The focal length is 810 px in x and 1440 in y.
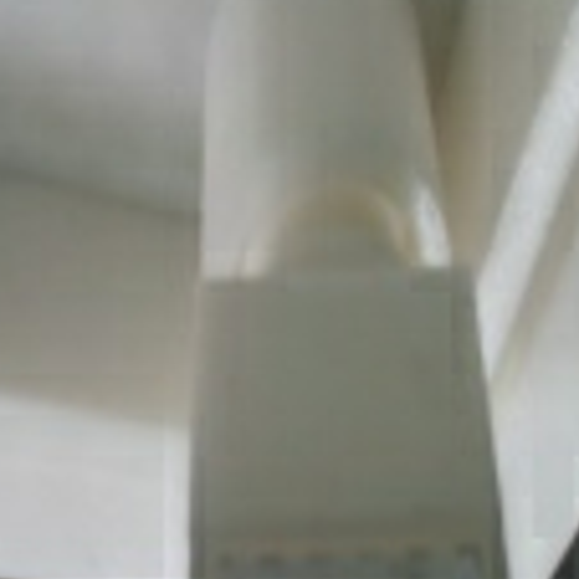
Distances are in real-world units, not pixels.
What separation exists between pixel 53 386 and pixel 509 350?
0.064 m

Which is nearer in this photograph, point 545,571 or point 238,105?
point 238,105

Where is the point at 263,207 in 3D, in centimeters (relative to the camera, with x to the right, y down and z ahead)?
(-0.3, -0.5, 8.8)

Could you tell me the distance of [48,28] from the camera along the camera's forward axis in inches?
4.67

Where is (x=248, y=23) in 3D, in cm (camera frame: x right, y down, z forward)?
(-0.6, -2.0, 11.1)

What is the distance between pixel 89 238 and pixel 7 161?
14 millimetres

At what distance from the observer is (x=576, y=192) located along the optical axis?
10.0cm

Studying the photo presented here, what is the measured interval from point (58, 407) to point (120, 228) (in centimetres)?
2.2

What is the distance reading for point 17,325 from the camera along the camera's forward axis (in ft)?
0.388

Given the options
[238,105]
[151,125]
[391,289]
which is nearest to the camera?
[391,289]

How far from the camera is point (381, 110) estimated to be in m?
0.092

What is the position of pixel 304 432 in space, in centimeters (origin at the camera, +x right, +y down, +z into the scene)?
(0.1, 0.8, 7.5)

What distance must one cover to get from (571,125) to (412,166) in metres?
0.020

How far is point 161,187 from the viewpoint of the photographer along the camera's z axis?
0.432 feet

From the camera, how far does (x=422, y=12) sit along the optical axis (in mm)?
121

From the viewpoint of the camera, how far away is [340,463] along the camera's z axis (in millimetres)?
74

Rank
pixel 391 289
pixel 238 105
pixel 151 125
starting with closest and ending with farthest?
pixel 391 289, pixel 238 105, pixel 151 125

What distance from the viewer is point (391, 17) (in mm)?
110

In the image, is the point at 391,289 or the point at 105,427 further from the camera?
the point at 105,427

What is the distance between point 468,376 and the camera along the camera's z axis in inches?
3.06

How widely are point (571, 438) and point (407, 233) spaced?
46mm

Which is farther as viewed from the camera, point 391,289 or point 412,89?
point 412,89

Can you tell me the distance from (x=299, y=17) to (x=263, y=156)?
1.9cm
